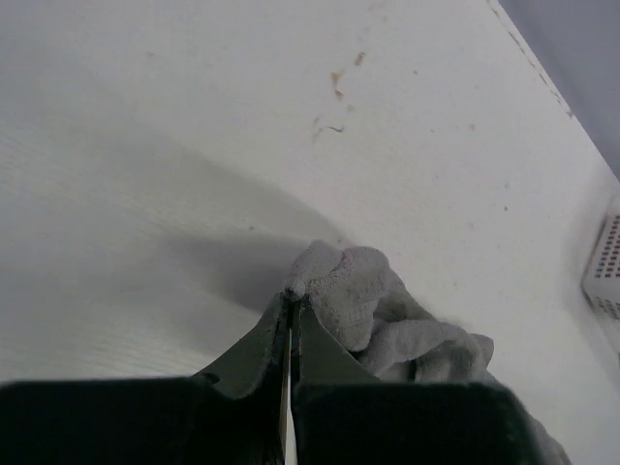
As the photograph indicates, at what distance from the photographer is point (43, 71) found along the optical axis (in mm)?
199

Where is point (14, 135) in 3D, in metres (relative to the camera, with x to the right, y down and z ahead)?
(-0.156, -0.052, 0.193)

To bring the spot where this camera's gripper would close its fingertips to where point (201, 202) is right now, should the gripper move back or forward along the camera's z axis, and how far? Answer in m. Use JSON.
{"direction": "forward", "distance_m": 0.098}

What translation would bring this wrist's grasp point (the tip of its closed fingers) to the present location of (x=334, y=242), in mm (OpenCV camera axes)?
(23, -19, 158)

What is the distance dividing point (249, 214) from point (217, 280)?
50 mm

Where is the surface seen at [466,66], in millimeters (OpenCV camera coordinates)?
(160, -181, 400)

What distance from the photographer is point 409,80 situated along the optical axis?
35.2 centimetres

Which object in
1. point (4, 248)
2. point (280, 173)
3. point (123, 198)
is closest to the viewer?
point (4, 248)

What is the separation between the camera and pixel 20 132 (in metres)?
0.194

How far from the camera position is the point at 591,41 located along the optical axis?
451mm

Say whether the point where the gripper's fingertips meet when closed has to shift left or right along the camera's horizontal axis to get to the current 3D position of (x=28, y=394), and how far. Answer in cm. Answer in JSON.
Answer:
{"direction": "left", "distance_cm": 1.7}

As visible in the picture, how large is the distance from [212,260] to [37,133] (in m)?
0.118

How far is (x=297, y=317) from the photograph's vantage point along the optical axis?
11.3cm

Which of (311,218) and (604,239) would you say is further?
(604,239)

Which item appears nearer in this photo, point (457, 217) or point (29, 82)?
point (29, 82)

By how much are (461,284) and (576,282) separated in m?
0.277

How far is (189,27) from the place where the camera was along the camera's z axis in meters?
0.241

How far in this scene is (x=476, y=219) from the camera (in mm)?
412

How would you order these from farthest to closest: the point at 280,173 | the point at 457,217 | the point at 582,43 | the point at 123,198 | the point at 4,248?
the point at 582,43, the point at 457,217, the point at 280,173, the point at 123,198, the point at 4,248

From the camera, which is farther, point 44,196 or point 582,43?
point 582,43

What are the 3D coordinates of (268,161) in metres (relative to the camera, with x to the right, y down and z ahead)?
(-0.034, -0.054, 0.273)

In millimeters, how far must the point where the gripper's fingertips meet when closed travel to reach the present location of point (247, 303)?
125

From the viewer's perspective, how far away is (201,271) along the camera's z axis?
0.247 m

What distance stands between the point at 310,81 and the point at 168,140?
12.1cm

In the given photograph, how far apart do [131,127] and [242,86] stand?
8.0 centimetres

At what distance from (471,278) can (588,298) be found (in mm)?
304

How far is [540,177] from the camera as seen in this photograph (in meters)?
0.488
